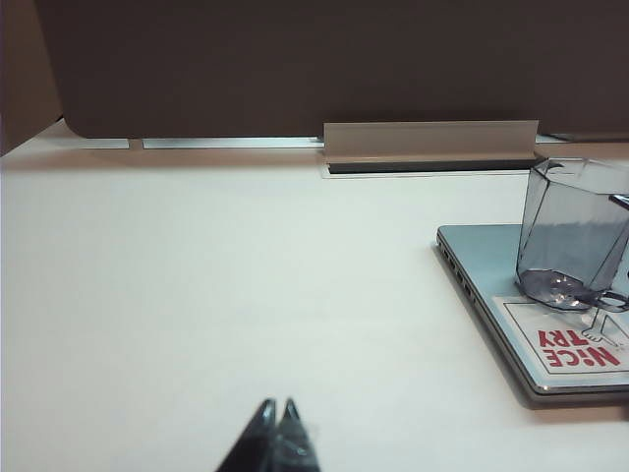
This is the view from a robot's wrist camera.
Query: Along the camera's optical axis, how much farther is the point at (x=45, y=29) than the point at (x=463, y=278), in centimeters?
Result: 26.1
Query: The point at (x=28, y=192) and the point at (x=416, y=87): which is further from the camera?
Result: point at (x=416, y=87)
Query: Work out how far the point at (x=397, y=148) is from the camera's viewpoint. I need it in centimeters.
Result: 76.7
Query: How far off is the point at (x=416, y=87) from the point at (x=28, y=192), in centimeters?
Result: 60.2
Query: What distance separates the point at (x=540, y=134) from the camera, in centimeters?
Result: 80.9
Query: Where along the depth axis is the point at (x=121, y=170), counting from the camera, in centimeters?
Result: 68.7
